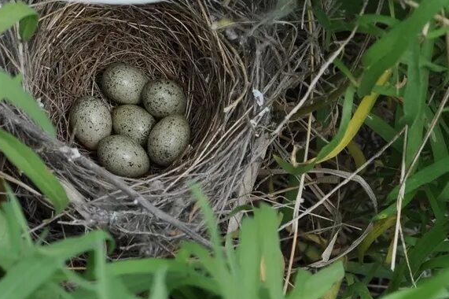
How wide is the egg clutch where the fingers would close on it?
A. 49.1 centimeters
B. 10.5 centimeters
C. 4.8 centimeters
D. 22.7 centimeters
=> C.
Looking at this picture, how long is the speckled egg seen at x=123, y=156?
A. 4.7 centimeters
B. 1.0 centimeters
C. 2.2 centimeters
=> C.
Ignore everything else; how wide is the speckled egg seen at x=123, y=156?
A. 1.5 centimeters
B. 2.5 centimeters
=> A.
